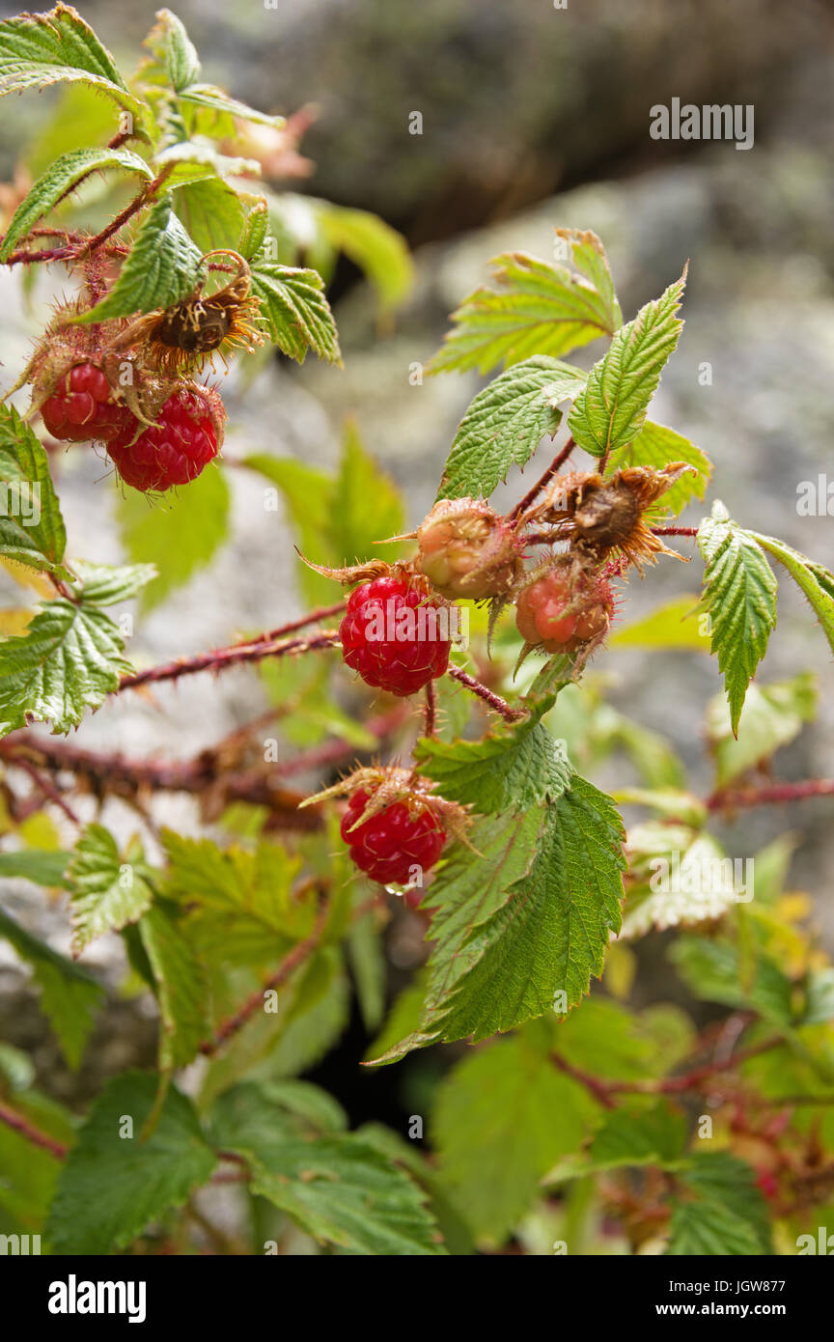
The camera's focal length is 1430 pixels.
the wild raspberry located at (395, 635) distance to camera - 0.159 m.
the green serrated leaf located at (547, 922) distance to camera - 0.168 m.
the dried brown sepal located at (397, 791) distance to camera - 0.170 m.
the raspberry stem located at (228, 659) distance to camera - 0.199 m.
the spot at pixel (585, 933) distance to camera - 0.169 m.
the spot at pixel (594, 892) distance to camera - 0.169 m.
